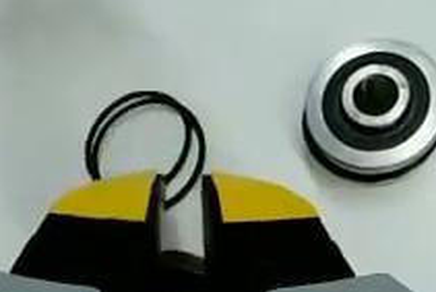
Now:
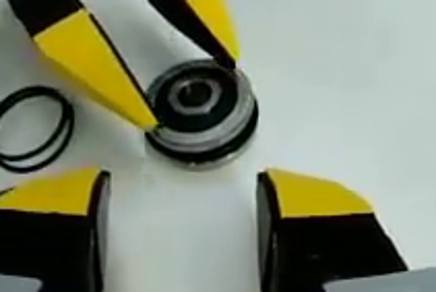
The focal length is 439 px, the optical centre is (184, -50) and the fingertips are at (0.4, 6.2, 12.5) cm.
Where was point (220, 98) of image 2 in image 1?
[407, 94]
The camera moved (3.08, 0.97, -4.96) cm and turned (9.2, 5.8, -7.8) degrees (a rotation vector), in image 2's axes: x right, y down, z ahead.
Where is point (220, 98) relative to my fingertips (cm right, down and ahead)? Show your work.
Match in image 1: (407, 94)
Lens distortion: too large to triangulate
Estimated depth ≈ 14.9 cm
Right of the camera ≈ 1.3 cm
Down from the camera ≈ 5.2 cm
From the fingertips = (right, down, depth) - fingertips = (1.3, 5.2, 14.9) - (0.4, 6.2, 12.5) = (0.9, -1.0, 2.4) cm
Between the fingers? no
